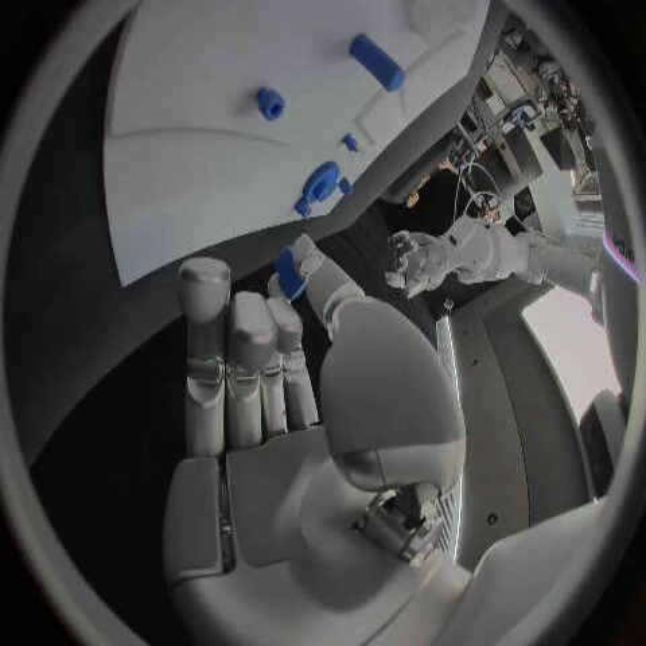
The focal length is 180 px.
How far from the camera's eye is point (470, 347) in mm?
1772

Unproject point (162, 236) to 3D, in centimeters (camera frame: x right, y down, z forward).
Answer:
(-12.5, -5.6, 10.8)

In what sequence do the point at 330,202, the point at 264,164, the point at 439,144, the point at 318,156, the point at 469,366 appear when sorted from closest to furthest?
the point at 264,164
the point at 318,156
the point at 330,202
the point at 439,144
the point at 469,366

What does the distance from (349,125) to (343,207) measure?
13.00 inches

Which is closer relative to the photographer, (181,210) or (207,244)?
(181,210)

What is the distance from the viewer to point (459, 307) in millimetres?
2429

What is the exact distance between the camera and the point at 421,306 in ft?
7.589

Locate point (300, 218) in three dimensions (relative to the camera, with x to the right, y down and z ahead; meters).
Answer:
(-0.030, -0.146, 0.298)

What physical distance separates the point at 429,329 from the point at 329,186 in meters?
2.538

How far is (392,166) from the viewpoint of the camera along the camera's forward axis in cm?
41.8

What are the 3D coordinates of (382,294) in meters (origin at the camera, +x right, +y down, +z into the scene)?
(0.572, -0.202, 1.528)

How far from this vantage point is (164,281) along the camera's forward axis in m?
0.154

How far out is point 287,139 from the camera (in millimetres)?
125

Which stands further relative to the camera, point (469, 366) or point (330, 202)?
point (469, 366)

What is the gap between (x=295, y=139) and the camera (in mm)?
131

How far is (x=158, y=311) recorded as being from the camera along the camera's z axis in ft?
0.590

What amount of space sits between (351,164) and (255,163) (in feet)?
0.631

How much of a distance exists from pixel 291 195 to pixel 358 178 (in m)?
0.214

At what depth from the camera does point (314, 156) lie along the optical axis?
0.173m

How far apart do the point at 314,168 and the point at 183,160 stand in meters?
0.159

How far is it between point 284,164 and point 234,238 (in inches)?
4.07

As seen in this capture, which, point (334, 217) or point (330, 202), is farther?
point (334, 217)

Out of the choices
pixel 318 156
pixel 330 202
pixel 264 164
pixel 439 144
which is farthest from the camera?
pixel 439 144
